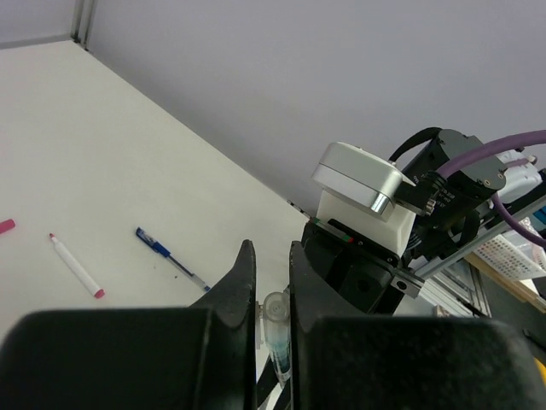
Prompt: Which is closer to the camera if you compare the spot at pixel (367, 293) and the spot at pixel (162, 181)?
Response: spot at pixel (367, 293)

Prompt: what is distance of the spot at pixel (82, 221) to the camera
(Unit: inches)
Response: 19

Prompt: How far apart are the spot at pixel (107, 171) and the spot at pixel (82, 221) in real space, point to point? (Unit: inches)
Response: 5

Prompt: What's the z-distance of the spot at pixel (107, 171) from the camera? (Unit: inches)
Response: 23

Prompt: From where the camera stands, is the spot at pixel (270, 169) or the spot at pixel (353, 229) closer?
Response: spot at pixel (353, 229)

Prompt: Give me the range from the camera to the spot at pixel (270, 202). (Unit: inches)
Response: 30

